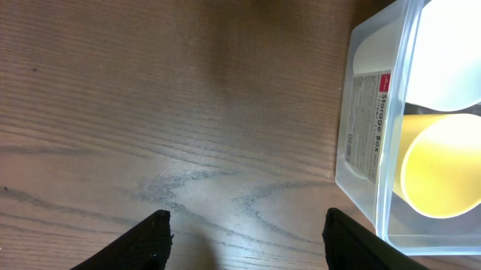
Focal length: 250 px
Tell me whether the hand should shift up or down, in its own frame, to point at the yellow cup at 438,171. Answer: You'd move down.
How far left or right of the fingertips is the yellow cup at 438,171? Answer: About 16.2 cm to the right.
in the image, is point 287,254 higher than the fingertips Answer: No.
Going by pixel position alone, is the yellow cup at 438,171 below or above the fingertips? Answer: The yellow cup at 438,171 appears above the fingertips in the image.
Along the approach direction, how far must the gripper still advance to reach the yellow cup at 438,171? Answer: Roughly 9.5 cm.
